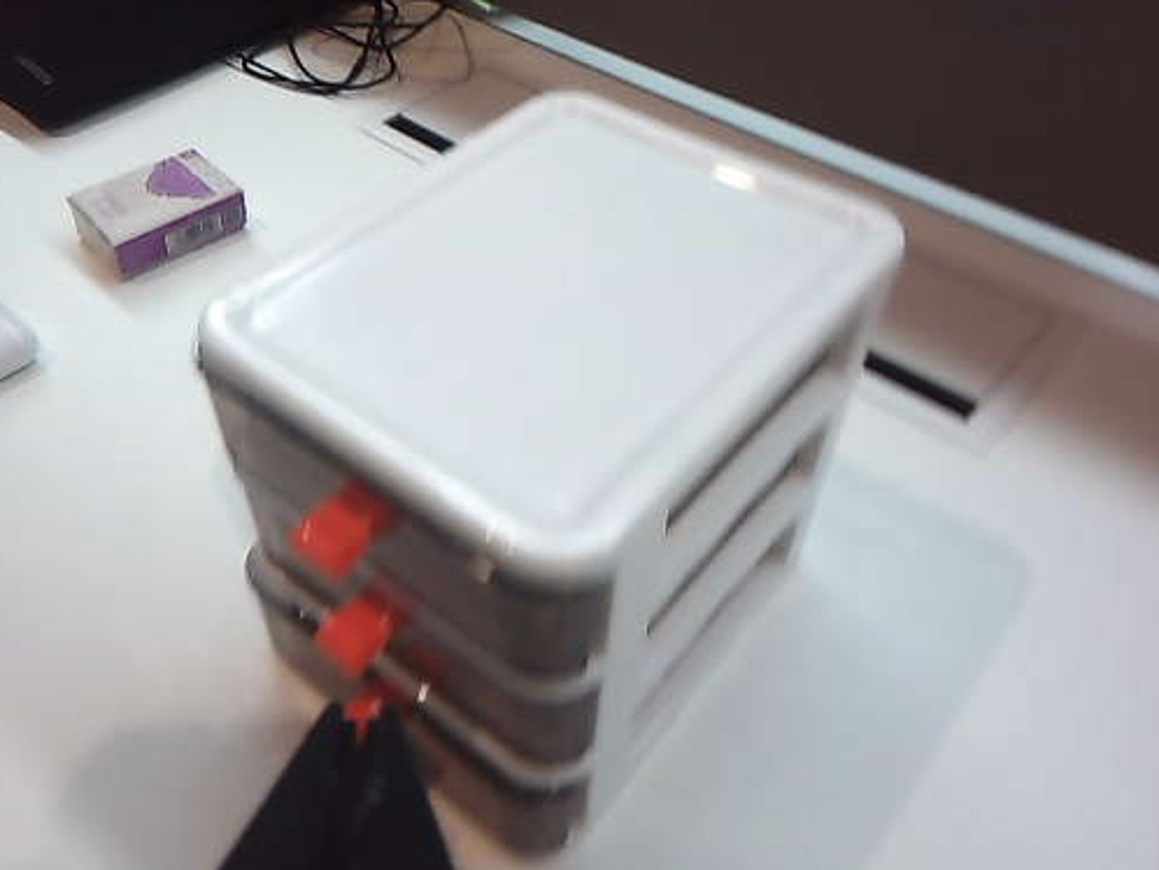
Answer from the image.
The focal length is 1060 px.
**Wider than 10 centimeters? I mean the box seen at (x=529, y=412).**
yes

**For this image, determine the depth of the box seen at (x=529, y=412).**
25.3 centimeters

